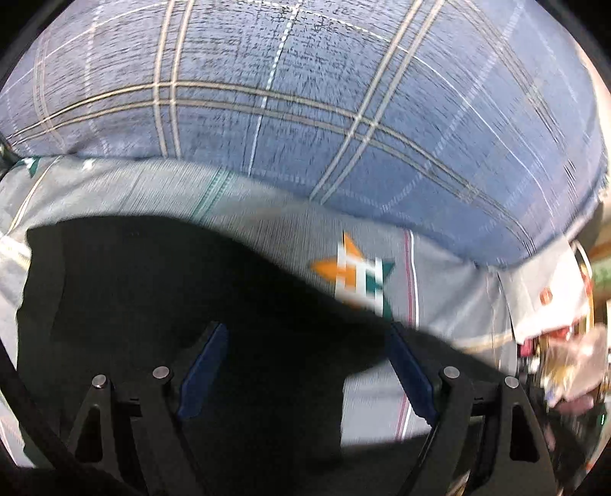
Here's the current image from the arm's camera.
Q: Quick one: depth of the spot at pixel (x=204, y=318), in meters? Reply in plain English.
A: Close to 0.160 m.
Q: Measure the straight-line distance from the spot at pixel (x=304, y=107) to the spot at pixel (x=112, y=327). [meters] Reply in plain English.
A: My estimate is 0.236 m.
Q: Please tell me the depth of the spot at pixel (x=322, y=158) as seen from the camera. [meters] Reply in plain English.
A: It's about 0.222 m away.
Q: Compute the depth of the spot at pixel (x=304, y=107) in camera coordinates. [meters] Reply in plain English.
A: I'd say 0.170 m.
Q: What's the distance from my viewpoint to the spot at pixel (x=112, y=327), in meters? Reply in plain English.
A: The depth is 0.127 m.
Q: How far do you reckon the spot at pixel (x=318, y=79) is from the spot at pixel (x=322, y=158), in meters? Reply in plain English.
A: Close to 0.086 m.
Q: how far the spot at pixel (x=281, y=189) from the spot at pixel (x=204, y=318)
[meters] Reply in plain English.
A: roughly 0.156 m
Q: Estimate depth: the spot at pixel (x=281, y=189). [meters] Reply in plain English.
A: It's 0.245 m away.
